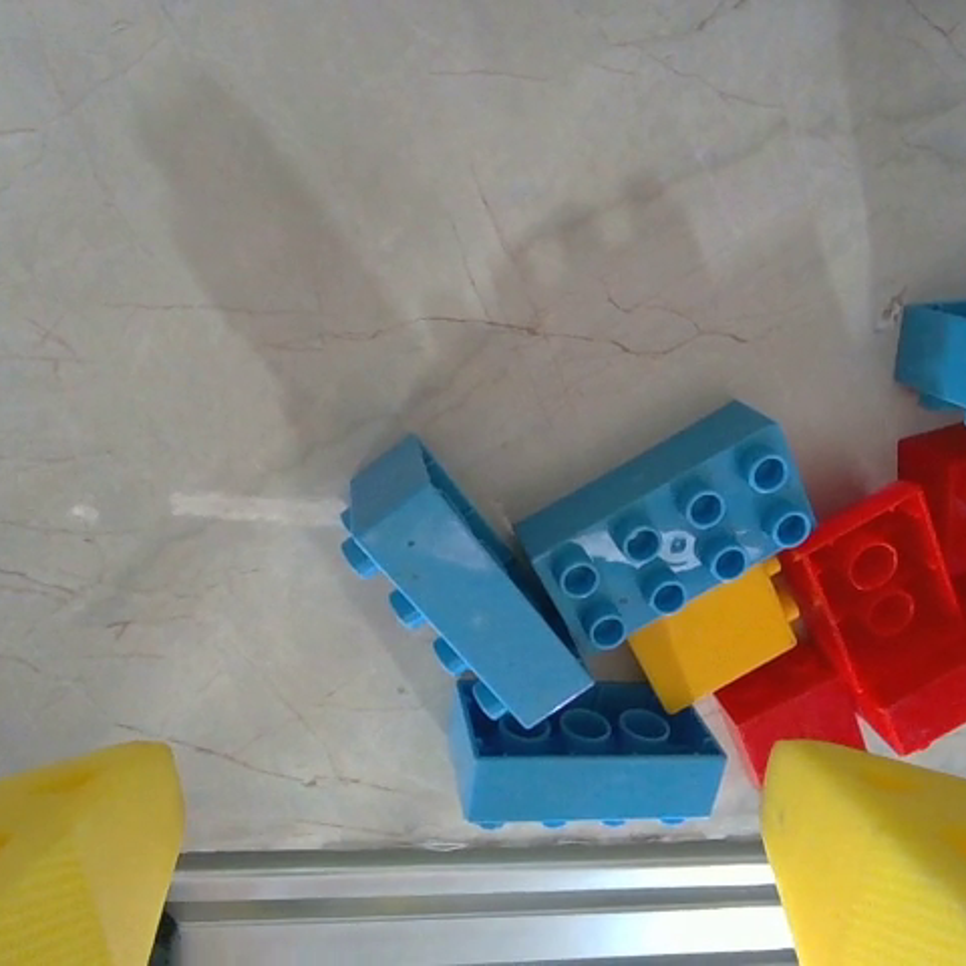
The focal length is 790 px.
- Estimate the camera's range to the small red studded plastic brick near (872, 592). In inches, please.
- 7.6 in
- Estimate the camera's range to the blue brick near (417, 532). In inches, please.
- 6.2 in
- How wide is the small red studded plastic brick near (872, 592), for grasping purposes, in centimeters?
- 3.5 cm
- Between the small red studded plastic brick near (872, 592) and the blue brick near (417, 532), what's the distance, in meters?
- 0.117 m
